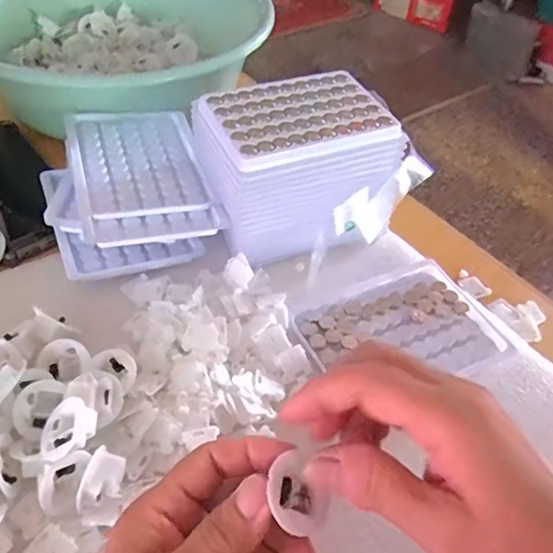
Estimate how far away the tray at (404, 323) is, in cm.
38.0
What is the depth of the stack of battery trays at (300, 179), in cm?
40.8
